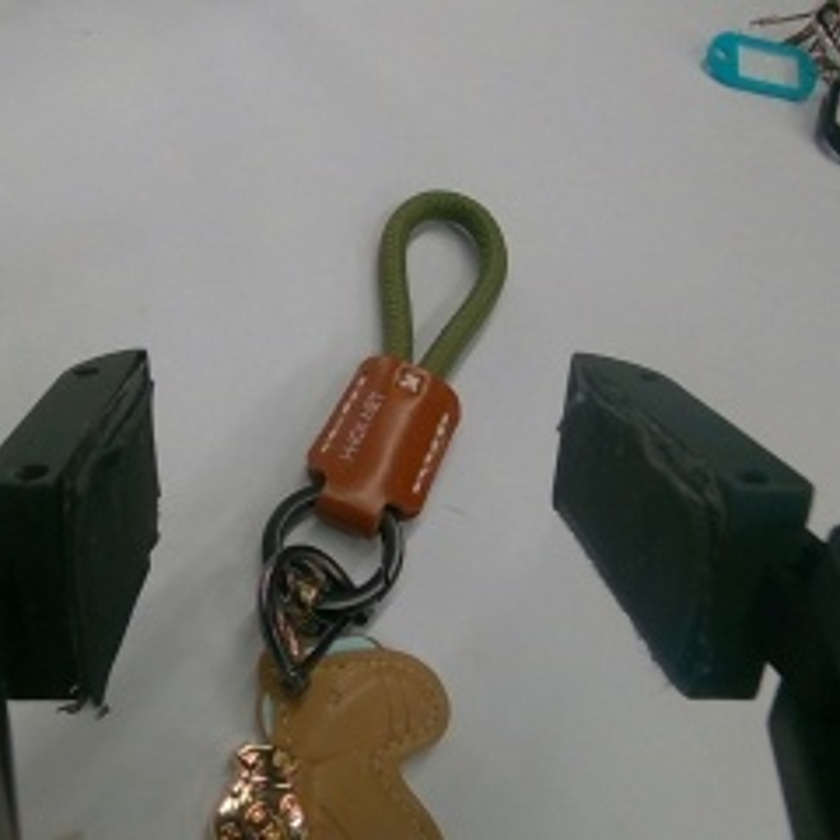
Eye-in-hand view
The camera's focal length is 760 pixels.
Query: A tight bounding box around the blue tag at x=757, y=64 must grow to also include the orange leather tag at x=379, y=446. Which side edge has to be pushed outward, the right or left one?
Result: left
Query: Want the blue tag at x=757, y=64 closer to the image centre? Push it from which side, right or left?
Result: right
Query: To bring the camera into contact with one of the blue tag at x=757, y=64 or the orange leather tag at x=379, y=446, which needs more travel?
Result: the blue tag
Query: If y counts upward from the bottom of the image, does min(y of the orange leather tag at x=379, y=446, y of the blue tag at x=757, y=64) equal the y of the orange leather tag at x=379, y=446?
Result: yes
